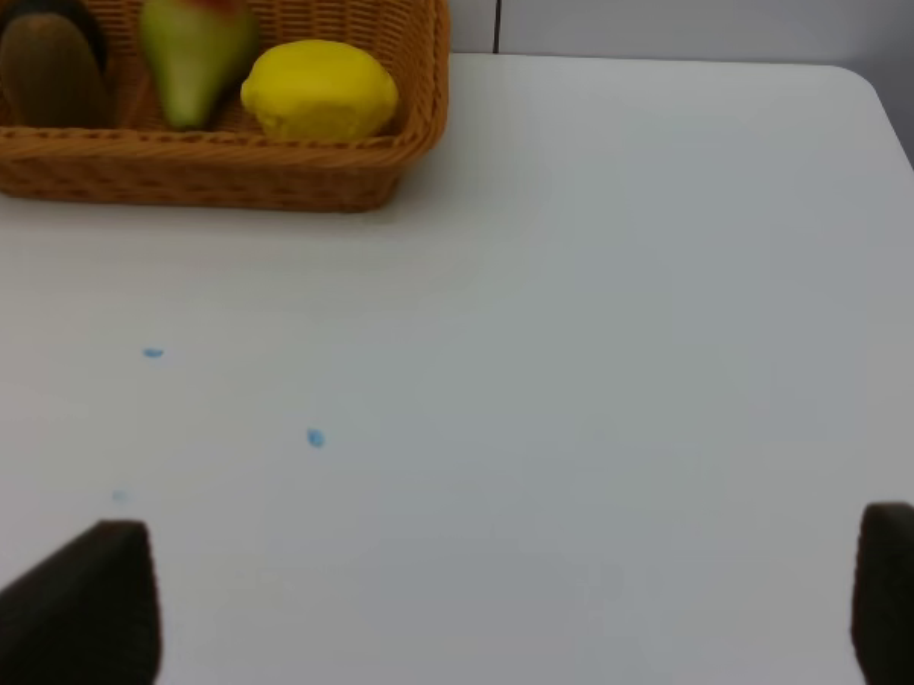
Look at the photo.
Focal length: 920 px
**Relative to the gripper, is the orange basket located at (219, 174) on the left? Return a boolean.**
True

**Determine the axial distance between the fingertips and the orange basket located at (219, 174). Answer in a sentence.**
The orange basket located at (219, 174) lies ahead of the gripper tips, along the gripper axis, by 40.6cm.

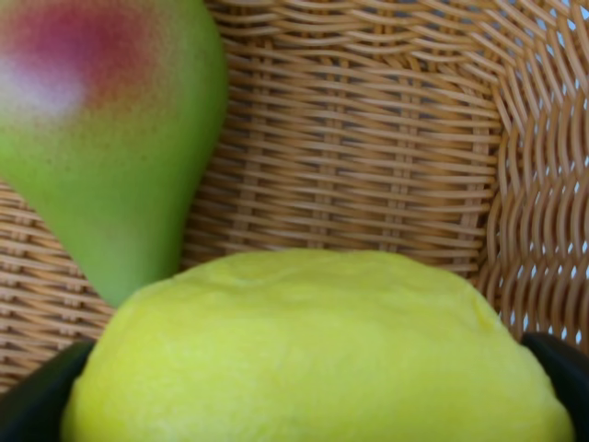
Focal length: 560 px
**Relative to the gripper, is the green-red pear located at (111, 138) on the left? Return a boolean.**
True

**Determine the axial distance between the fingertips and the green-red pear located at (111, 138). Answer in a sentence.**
The green-red pear located at (111, 138) lies ahead of the gripper tips, along the gripper axis, by 3.6cm.

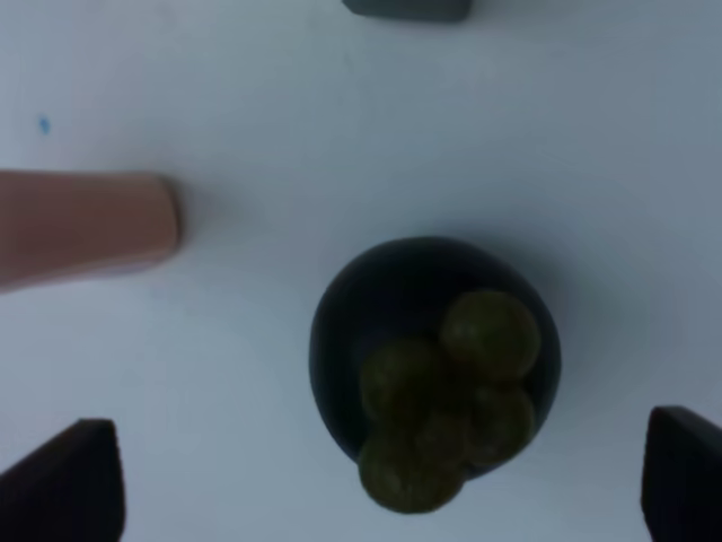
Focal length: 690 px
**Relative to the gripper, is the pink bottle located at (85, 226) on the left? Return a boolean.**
True

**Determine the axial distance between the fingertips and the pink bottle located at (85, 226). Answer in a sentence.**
The pink bottle located at (85, 226) lies ahead of the gripper tips, along the gripper axis, by 6.1cm.

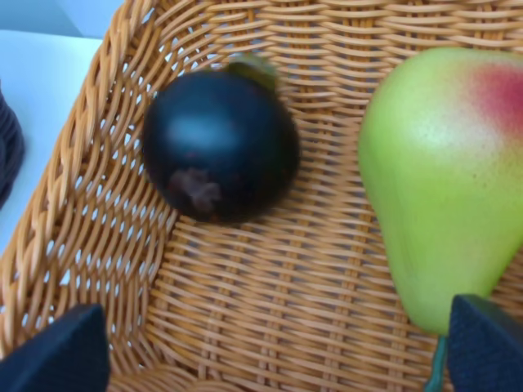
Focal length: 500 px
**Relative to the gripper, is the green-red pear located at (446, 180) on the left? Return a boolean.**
False

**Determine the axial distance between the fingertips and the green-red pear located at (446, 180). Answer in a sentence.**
The green-red pear located at (446, 180) lies ahead of the gripper tips, along the gripper axis, by 4.9cm.

